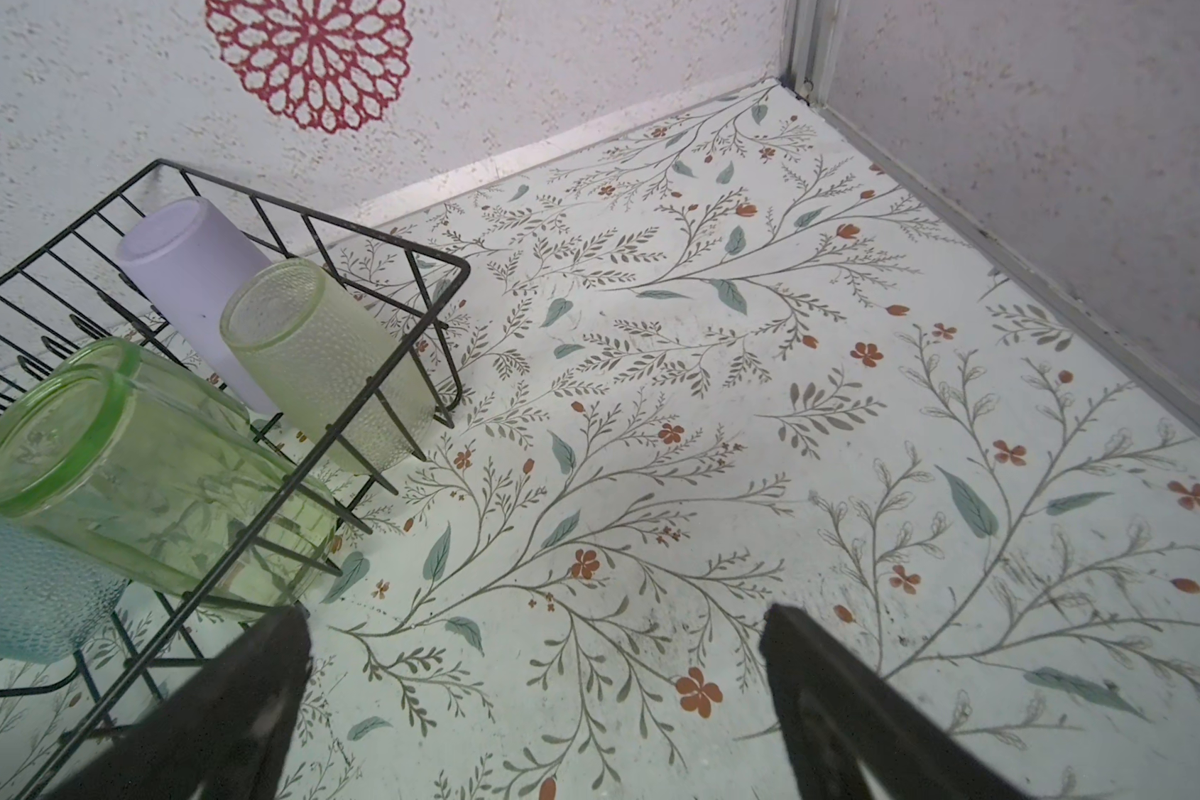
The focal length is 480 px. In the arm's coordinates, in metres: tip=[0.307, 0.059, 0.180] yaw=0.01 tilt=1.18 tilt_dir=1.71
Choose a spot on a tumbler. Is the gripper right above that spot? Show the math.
Tumbler: pixel (53, 597)
Going straight down, the gripper lands at: (641, 717)
Error right in the image ~ -0.316 m
Error up in the image ~ 0.058 m
Image right, in the arm's axes = (cos(yaw), sin(yaw)) = (cos(0.01), sin(0.01)) = (1.000, 0.010)
Image up, in the arm's axes = (-sin(yaw), cos(yaw)) = (-0.010, 1.000)
Move = error right * image right + error up * image up = -0.316 * (1.000, 0.010) + 0.058 * (-0.010, 1.000) = (-0.317, 0.055) m
Goal = tip + move = (0.307, 0.059) + (-0.317, 0.055) = (-0.010, 0.114) m
Length of the move = sqrt((-0.317)**2 + 0.055**2) = 0.322 m
Lined up (within 0.02 m)? 0.322 >= 0.02, so no
